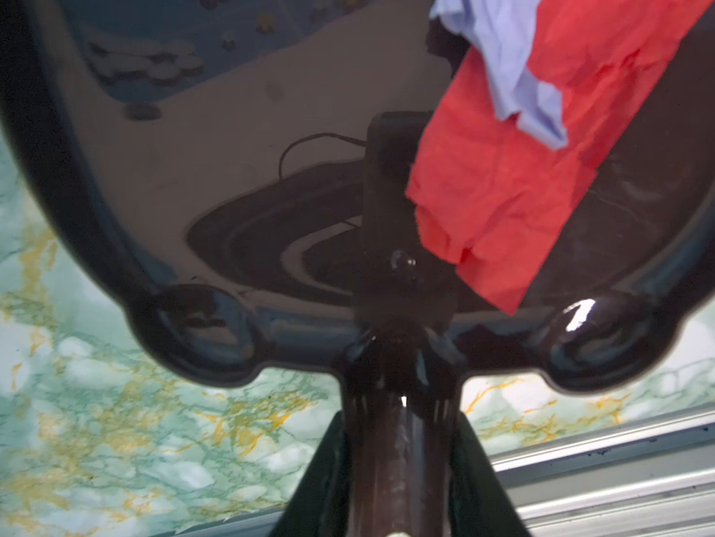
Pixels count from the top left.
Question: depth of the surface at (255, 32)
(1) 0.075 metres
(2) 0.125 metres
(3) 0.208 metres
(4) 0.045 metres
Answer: 1

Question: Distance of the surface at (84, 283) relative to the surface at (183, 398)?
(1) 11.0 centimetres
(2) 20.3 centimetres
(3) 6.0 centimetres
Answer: 3

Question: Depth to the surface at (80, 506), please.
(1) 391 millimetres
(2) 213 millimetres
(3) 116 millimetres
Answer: 2

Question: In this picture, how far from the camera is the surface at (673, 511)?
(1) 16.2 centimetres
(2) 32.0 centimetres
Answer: 1

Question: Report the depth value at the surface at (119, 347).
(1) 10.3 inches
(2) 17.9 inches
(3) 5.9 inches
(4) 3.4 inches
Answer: 3

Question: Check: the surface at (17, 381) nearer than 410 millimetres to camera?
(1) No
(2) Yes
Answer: 2

